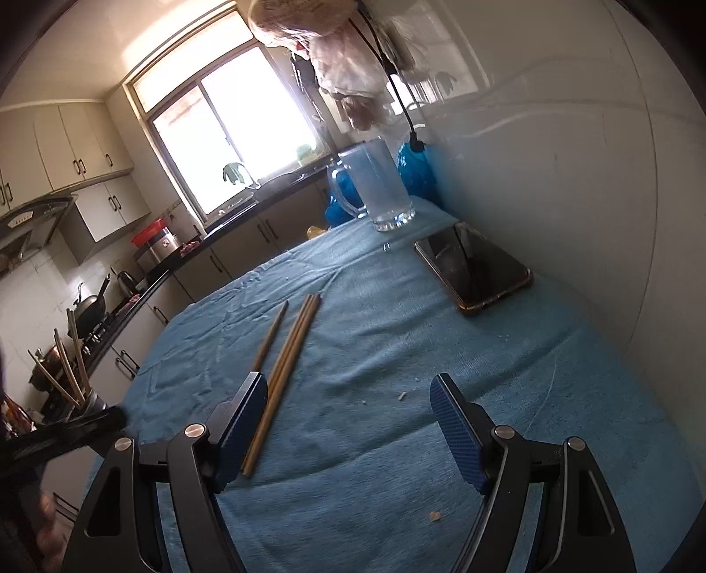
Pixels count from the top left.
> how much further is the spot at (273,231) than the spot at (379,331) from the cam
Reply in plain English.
48.5 in farther.
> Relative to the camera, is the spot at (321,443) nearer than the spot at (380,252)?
Yes.
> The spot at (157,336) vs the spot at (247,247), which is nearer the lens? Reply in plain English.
The spot at (157,336), by the look of it.
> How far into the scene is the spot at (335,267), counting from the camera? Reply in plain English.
I'd estimate 16.2 in.
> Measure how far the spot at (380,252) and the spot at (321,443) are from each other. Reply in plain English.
Straight line: 11.0 in.
